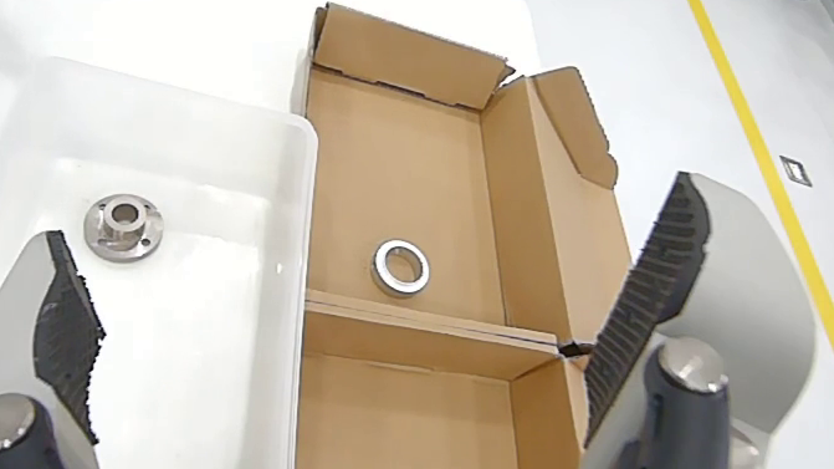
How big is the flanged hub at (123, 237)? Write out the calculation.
True size: about 5.1 cm
Edge pixels: (123, 194), (123, 263)
Size in pixels = 263 - 194 = 69 px
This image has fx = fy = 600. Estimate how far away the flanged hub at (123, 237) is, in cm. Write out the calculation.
Distance = focal length * true size / size in pixels = 600 * 5.1 / 69 = 44.3 cm
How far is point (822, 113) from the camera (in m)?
2.612
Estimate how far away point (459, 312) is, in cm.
52.1
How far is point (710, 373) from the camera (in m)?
0.076
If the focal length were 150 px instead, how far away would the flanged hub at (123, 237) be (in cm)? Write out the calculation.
Distance = focal length * true size / size in pixels = 150 * 5.1 / 69 = 11.1 cm
